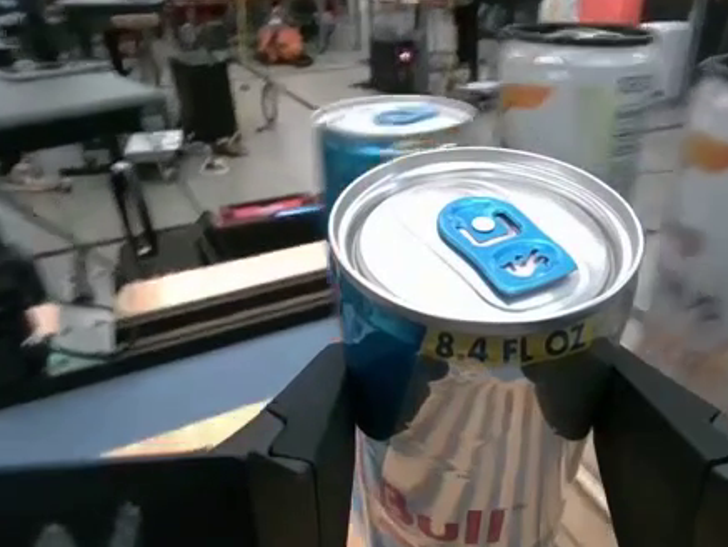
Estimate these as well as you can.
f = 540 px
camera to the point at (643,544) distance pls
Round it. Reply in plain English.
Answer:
Looks like 7 centimetres.
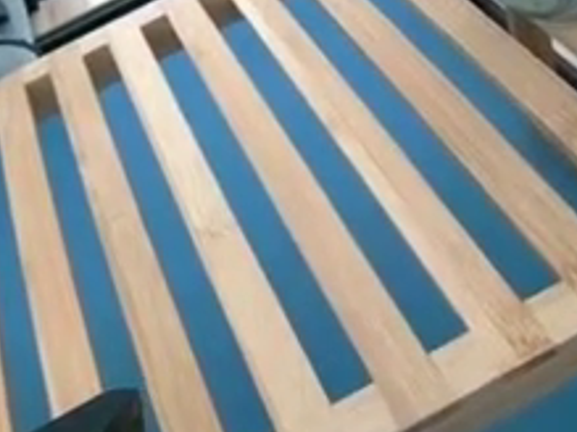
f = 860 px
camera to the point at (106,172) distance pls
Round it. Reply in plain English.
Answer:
Looks like 31 centimetres.
